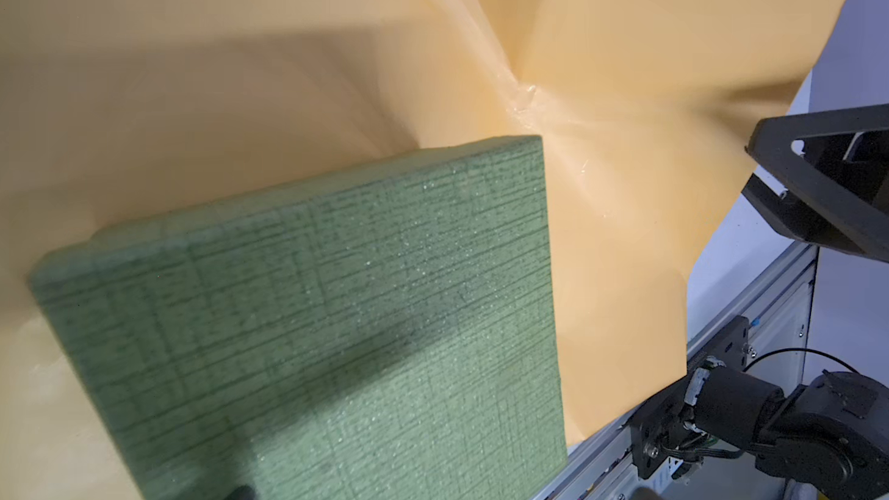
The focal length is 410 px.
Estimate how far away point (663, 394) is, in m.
0.379
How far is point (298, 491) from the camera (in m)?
0.109
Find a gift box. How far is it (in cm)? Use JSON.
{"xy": [316, 328], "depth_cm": 10.3}
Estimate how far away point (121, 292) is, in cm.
8.0
